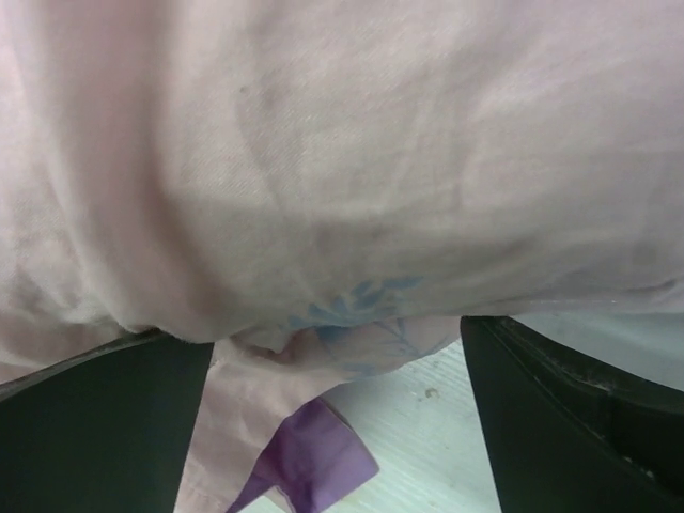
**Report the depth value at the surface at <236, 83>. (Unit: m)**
About 0.077 metres from the camera.

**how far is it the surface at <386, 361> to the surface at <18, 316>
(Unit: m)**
Best guess: 0.110 metres.

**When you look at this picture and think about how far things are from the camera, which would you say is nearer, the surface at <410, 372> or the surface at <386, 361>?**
The surface at <386, 361> is closer to the camera.

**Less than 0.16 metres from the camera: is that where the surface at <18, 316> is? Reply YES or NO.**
YES

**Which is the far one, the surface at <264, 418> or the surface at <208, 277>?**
That's the surface at <264, 418>.

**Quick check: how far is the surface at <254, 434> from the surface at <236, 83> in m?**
Straight line: 0.144 metres.

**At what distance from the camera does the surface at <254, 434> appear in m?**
Approximately 0.181 metres.

